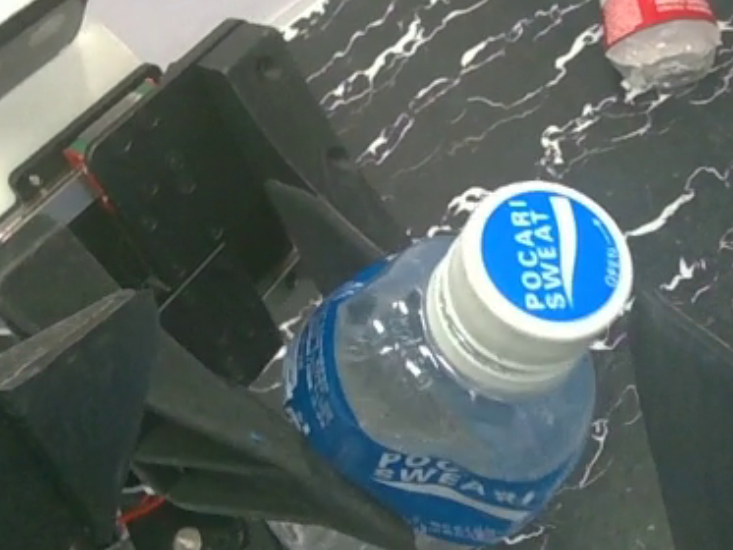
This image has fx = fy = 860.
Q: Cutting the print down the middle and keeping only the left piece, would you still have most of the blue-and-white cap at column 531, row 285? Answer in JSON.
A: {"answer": "no"}
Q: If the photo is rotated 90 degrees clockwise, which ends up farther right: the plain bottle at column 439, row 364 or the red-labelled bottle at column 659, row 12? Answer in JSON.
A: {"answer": "the red-labelled bottle"}
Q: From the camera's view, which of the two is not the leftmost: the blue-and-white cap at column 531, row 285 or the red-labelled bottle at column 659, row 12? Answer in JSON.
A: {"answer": "the red-labelled bottle"}
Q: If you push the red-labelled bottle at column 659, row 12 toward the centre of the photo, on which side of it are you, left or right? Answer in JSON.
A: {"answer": "right"}
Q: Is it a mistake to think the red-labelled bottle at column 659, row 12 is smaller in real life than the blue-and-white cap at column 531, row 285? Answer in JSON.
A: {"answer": "yes"}
